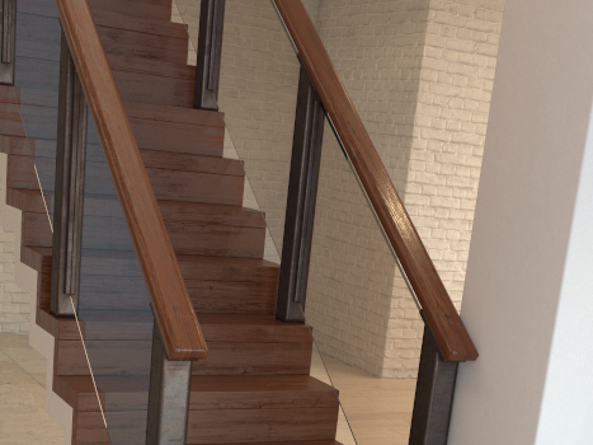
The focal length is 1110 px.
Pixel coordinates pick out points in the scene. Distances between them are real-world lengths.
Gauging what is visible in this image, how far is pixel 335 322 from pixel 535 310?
1030 mm

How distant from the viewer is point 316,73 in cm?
418

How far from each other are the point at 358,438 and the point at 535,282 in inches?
39.1

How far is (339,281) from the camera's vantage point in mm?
4019

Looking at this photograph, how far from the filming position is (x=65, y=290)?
3.87m

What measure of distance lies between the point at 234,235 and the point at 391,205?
1058 millimetres

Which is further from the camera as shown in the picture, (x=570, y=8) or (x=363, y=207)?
(x=363, y=207)

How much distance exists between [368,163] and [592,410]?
46.6 inches

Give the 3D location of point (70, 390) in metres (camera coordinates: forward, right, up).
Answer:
(3.68, -0.76, -0.55)

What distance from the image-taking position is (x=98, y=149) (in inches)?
143

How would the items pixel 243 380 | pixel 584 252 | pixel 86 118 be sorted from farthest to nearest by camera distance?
pixel 243 380, pixel 86 118, pixel 584 252

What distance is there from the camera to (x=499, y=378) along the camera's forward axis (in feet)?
10.7

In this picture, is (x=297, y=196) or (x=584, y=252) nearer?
(x=584, y=252)

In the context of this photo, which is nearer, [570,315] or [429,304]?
[570,315]

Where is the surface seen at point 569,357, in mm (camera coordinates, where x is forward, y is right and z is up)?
(3111, 771, -375)

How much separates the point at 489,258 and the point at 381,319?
536 millimetres

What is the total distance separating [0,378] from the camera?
22.4ft

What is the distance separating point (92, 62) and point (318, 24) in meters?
5.64

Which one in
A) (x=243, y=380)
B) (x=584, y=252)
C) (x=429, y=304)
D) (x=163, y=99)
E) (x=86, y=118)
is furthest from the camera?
(x=163, y=99)

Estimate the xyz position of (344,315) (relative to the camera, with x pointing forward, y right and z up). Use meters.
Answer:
(3.97, 0.17, -0.33)

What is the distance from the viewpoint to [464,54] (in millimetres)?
7997

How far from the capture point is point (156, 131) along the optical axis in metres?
4.97

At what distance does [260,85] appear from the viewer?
184 inches
